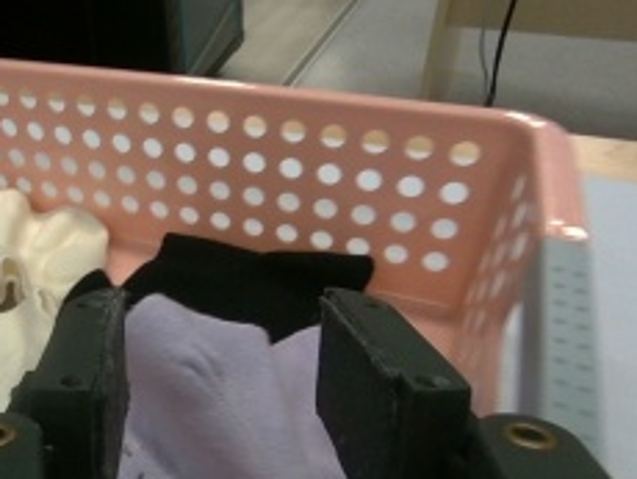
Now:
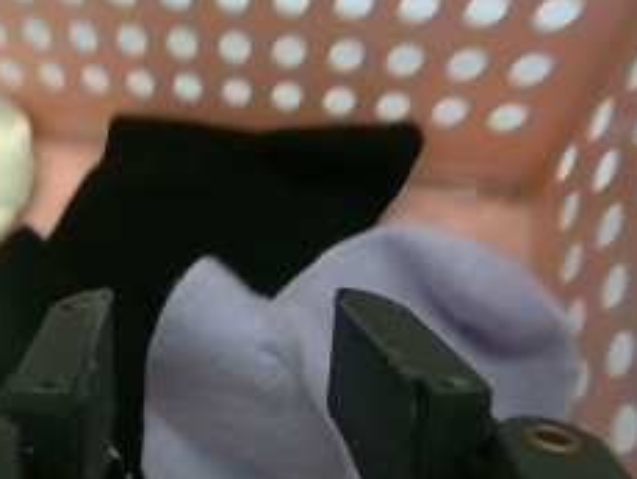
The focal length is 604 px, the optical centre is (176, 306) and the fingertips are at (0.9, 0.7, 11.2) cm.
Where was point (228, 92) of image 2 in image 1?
[247, 226]
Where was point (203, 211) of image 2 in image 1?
[219, 298]
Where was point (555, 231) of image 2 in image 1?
[468, 337]
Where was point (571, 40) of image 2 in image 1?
[466, 213]
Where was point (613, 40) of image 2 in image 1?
[487, 215]
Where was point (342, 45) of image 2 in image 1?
[322, 202]
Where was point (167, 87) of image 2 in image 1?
[206, 219]
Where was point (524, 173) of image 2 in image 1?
[451, 305]
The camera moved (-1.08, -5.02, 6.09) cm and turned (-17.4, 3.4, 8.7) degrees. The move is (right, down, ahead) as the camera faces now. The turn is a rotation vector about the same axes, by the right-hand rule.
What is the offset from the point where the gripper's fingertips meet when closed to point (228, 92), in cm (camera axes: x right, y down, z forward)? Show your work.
Same point in image 1: (247, 226)
Lens distortion: small
Corrected for the turn = (247, 226) rotated by (17.4, -3.4, -8.7) degrees = (187, 18)
Shift in y = 18 - 92 = -74 px
Pixels from centre = 18 - 306 = -288 px
Depth = (focal length · move down - pixels from centre · move ahead) / shift = (604 · (-5.02) - (-288) · 6.09) / (-74) = (-3032.08 - (-1753.92)) / (-74) = -1278.16 / (-74) = 17.3 cm
Right of the camera = (x - centre x) · depth / focal length = (228 - 176) · 17.3 / 604 = 1.5 cm
Down from the camera = (y - centre y) · depth / focal length = (92 - 306) · 17.3 / 604 = -6.1 cm
Offset = (right, down, depth) - fingertips = (1.5, -6.1, 17.3) - (0.9, 0.7, 11.2) = (0.6, -6.8, 6.1) cm
Between the fingers? no
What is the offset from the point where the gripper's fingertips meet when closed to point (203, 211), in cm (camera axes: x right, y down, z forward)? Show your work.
Same point in image 1: (219, 298)
Lens distortion: small
Corrected for the turn = (219, 298) rotated by (17.4, -3.4, -8.7) degrees = (168, 105)
Shift in y = 105 - 211 = -106 px
Pixels from centre = 105 - 306 = -201 px
Depth = (focal length · move down - pixels from centre · move ahead) / shift = (604 · (-5.02) - (-201) · 6.09) / (-106) = (-3032.08 - (-1224.09)) / (-106) = -1807.99 / (-106) = 17.1 cm
Right of the camera = (x - centre x) · depth / focal length = (203 - 176) · 17.1 / 604 = 0.8 cm
Down from the camera = (y - centre y) · depth / focal length = (211 - 306) · 17.1 / 604 = -2.7 cm
Offset = (right, down, depth) - fingertips = (0.8, -2.7, 17.1) - (0.9, 0.7, 11.2) = (-0.1, -3.4, 5.9) cm
Between the fingers? no
